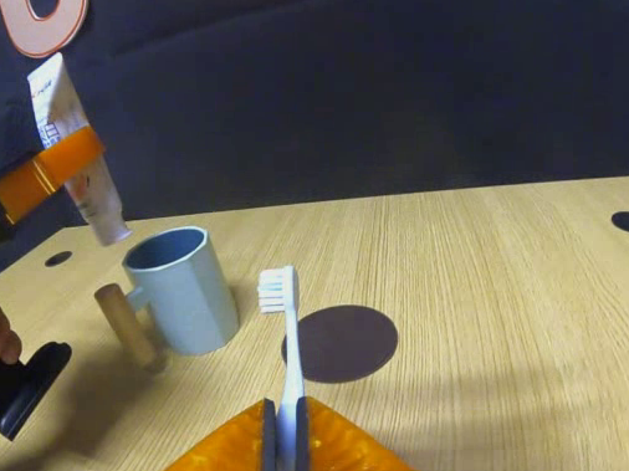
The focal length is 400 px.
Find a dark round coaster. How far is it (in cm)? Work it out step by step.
Pixel: (344, 342)
Opposite edges: (300, 351), (397, 334)
Apparent size = √((397 - 300)² + (351 - 334)²) = 98 px
True size ≈ 7.7 cm
Distance = focal length × true size / apparent size = 400 × 7.7 / 98 = 31.4 cm
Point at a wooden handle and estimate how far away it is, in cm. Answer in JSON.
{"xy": [126, 324], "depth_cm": 28.2}
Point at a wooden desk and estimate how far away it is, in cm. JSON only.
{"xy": [536, 333], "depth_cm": 24.9}
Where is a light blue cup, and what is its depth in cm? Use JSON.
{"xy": [182, 290], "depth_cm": 29.4}
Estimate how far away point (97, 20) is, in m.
0.457
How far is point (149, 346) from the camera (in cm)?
30.1
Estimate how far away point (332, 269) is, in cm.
40.2
